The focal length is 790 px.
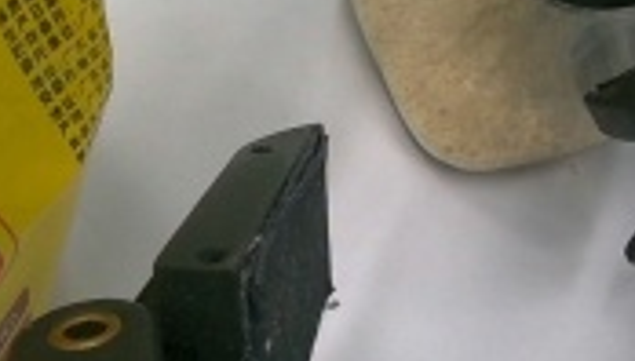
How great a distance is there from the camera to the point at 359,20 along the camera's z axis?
194mm

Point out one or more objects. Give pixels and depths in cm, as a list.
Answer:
- container [472, 56]: 16.8 cm

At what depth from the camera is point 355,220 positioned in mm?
177

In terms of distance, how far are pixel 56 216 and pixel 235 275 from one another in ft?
0.16

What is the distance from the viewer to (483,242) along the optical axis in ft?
0.58

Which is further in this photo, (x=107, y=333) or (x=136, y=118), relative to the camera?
(x=136, y=118)

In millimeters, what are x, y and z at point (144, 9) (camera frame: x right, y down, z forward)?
(-39, -40, 194)

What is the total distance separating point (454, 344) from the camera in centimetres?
16.7

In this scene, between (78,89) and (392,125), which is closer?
(78,89)

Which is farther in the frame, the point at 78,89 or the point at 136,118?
the point at 136,118

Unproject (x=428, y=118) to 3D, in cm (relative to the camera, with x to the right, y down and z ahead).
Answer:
(2.6, -1.4, 17.9)

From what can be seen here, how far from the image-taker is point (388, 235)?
17.6 cm

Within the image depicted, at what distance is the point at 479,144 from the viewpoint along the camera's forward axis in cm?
17.5

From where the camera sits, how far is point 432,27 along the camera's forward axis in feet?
0.57

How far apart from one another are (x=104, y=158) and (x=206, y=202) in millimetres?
94

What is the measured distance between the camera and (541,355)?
0.551ft

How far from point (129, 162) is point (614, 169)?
0.377 ft
